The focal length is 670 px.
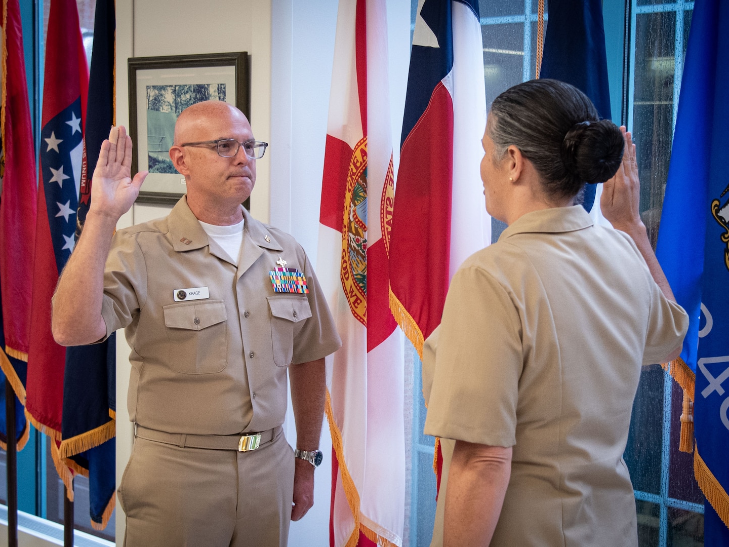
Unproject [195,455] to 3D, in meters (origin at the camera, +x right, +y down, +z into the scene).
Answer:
(-0.47, 0.50, 1.85)

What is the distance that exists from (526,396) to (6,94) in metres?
2.76

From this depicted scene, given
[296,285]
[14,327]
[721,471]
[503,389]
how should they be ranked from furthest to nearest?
[14,327] > [296,285] > [721,471] > [503,389]

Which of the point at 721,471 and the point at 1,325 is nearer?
the point at 721,471

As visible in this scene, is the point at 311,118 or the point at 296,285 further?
the point at 311,118

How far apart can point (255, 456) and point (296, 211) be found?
3.28 feet

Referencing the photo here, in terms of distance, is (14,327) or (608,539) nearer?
(608,539)

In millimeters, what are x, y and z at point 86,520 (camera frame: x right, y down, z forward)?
(-1505, 1337, 3635)

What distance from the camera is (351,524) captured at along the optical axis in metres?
2.33

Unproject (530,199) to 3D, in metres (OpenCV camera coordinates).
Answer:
(0.30, -0.14, 1.23)

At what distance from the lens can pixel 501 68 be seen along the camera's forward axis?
8.19 feet

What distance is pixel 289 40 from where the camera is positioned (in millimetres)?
2442

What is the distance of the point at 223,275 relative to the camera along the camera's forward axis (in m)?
1.94

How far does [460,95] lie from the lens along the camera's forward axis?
2148 mm

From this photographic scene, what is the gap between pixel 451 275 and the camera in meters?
2.13

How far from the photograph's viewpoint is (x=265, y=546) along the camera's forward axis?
194cm

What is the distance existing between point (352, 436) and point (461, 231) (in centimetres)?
79

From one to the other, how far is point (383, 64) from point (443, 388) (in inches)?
57.1

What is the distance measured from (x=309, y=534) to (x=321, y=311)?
1.04 metres

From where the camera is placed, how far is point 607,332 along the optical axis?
1.20m

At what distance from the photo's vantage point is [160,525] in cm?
184

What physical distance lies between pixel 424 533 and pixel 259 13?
2130mm

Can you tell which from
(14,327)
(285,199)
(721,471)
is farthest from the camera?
(14,327)
